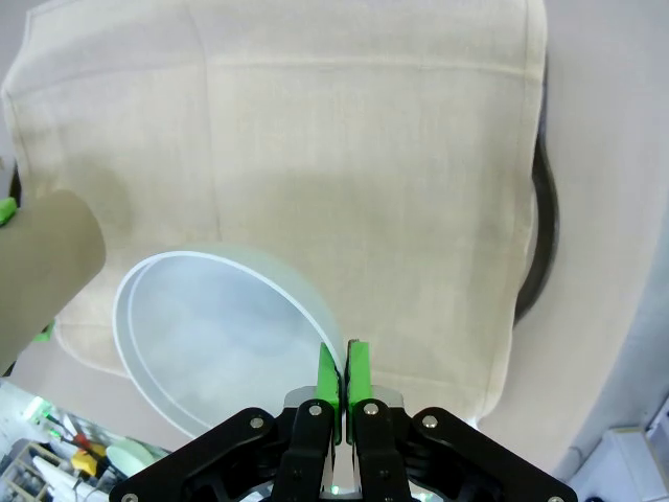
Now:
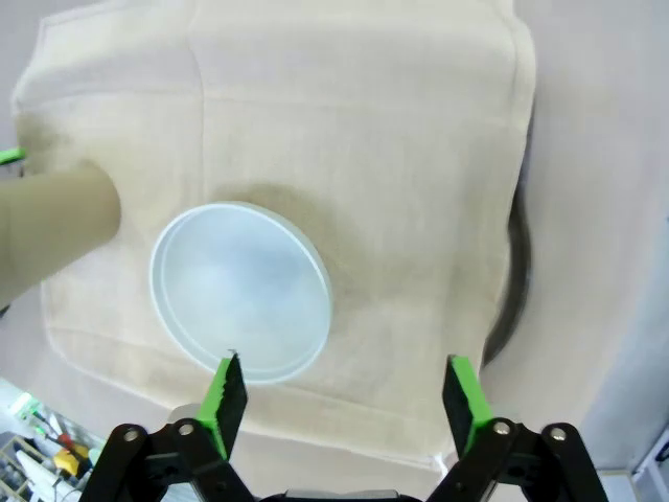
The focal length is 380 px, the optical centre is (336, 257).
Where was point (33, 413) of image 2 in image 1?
[47, 417]
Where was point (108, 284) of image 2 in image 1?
[116, 272]
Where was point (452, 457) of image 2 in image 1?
[484, 420]
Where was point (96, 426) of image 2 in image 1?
[112, 423]
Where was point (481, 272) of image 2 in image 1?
[506, 225]
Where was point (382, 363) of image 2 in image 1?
[410, 327]
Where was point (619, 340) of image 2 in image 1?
[642, 289]
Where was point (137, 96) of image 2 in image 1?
[135, 72]
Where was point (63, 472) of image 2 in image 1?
[81, 473]
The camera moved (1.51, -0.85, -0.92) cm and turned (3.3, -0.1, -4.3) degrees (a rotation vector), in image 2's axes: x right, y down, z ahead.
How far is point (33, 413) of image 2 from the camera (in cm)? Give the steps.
Match in image 1: (47, 417)
Lens distortion: too large to triangulate
Depth: about 62.1 cm
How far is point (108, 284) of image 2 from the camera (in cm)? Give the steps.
Match in image 1: (116, 272)
Lens distortion: too large to triangulate
Depth: about 29.0 cm
